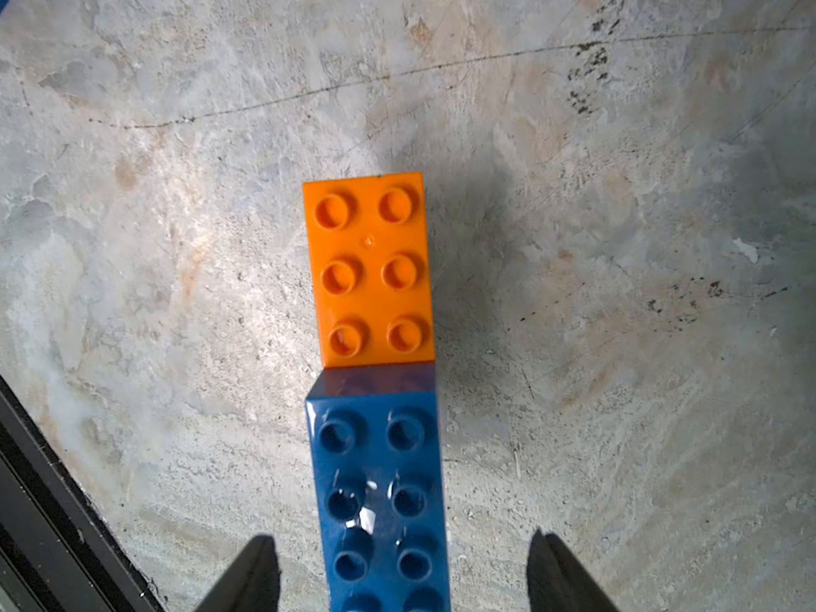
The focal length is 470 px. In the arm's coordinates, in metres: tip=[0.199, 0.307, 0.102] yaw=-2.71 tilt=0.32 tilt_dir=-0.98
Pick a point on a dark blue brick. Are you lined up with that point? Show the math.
Dark blue brick: at (374, 422)
Going straight down, the gripper lands at: (395, 511)
Offset right in the picture ≈ -0.006 m
Offset up in the picture ≈ 0.019 m
Picture right, in the arm's axes = (cos(yaw), sin(yaw)) = (cos(-2.71), sin(-2.71)) = (-0.908, -0.418)
Picture up, in the arm's axes = (-sin(yaw), cos(yaw)) = (0.418, -0.908)
Move = offset right × picture right + offset up × picture up = -0.006 × (-0.908, -0.418) + 0.019 × (0.418, -0.908) = (0.013, -0.015) m
New position = tip + move = (0.199, 0.307) + (0.013, -0.015) = (0.212, 0.292) m
Distance to move = √(0.013² + (-0.015)²) = 0.01985 m
Lined up (within 0.02 m)? 0.01985 < 0.02, so yes
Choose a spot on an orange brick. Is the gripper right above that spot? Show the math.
Orange brick: at (369, 213)
Going straight down, the gripper lands at: (395, 511)
Offset right in the picture ≈ -0.008 m
Offset up in the picture ≈ 0.066 m
Picture right, in the arm's axes = (cos(yaw), sin(yaw)) = (cos(-2.71), sin(-2.71)) = (-0.908, -0.418)
Picture up, in the arm's axes = (-sin(yaw), cos(yaw)) = (0.418, -0.908)
Move = offset right × picture right + offset up × picture up = -0.008 × (-0.908, -0.418) + 0.066 × (0.418, -0.908) = (0.035, -0.057) m
New position = tip + move = (0.199, 0.307) + (0.035, -0.057) = (0.234, 0.250) m
Distance to move = √(0.035² + (-0.057)²) = 0.067 m
Lined up (within 0.02 m)? 0.067 ≥ 0.02, so no
